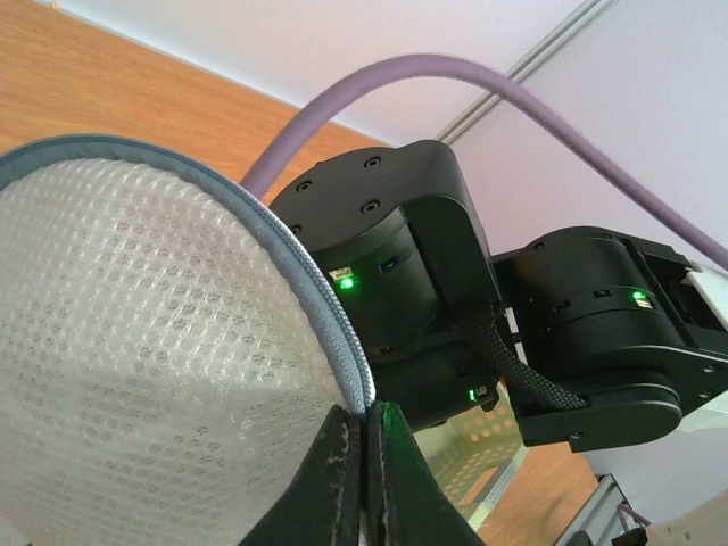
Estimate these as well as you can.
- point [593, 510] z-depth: 26in
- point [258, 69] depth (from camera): 25in
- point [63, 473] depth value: 5in
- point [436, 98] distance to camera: 34in
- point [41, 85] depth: 16in
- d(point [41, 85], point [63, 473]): 16in
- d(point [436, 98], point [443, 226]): 32in
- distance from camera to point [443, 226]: 5in
